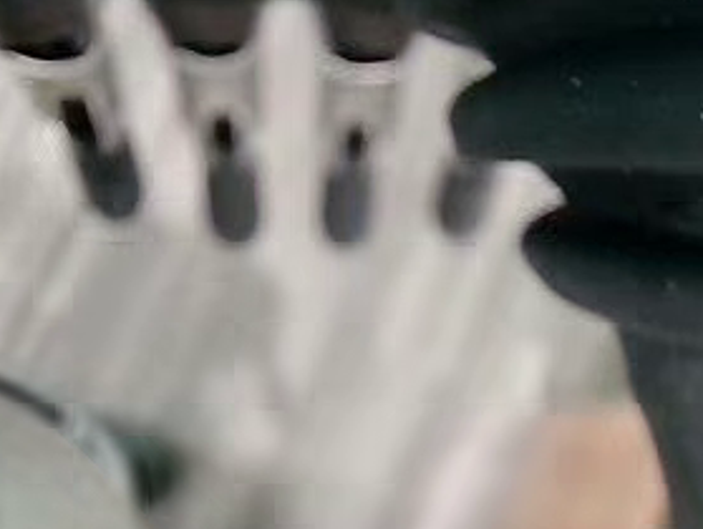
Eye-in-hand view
If I'm looking through this camera, how far away is the spot at pixel (424,21)?
Answer: ~3.2 inches
In this image, which is closer: the spot at pixel (220,51) or the spot at pixel (699,205)?
Answer: the spot at pixel (699,205)
From where this photo was taken, how far away is the spot at pixel (180,457)?
Answer: ~21.3 inches
If you measured straight from the spot at pixel (699,205) to the spot at pixel (613,119) with a ruler, what would you get?
Answer: ~0.5 inches
Distance from camera: which is greater, the spot at pixel (205,283) or the spot at pixel (613,119)?
Answer: the spot at pixel (205,283)
Straight-line distance, the spot at pixel (205,283) to the spot at pixel (643,132)?
Answer: ~20.7 inches
Could you estimate how far the spot at pixel (643,132) is from the camera?
Answer: ~2.6 inches
Please give distance of the spot at pixel (220,51) from the spot at pixel (424,21).
Answer: ~2.1 inches
